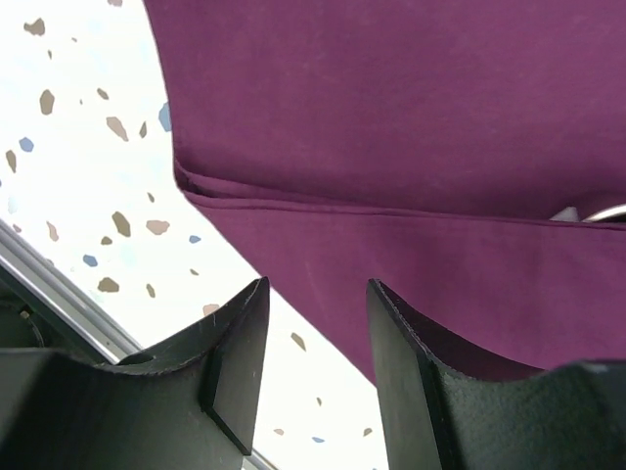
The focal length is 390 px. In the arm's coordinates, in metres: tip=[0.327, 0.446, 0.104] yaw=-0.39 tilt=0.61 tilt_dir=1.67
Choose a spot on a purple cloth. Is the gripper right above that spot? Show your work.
Purple cloth: pixel (401, 142)
Where the gripper would land: (353, 239)
Gap right in the image ≈ 0.018 m
Gap up in the image ≈ 0.048 m
Image right, in the arm's axes = (cos(yaw), sin(yaw)) = (cos(-0.39), sin(-0.39)) = (0.925, -0.380)
Image up, in the arm's axes = (-sin(yaw), cos(yaw)) = (0.380, 0.925)
Move = gap right * image right + gap up * image up = 0.018 * (0.925, -0.380) + 0.048 * (0.380, 0.925) = (0.035, 0.038) m
Target = tip + move = (0.327, 0.446) + (0.035, 0.038) = (0.362, 0.484) m
Distance to move = sqrt(0.035^2 + 0.038^2) = 0.052 m
Lined up (within 0.02 m)? 0.052 >= 0.02, so no
